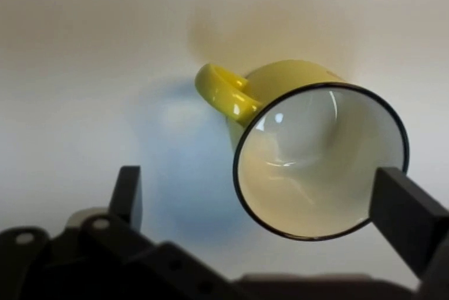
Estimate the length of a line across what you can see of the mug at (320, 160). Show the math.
Actual size ≈ 10.6 cm
Edges: (282, 61), (348, 233)
Size in the image = √((348 − 282)² + (233 − 61)²) = 184 px
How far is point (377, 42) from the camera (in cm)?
27.6
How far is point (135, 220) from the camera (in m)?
0.133
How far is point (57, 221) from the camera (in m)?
0.332
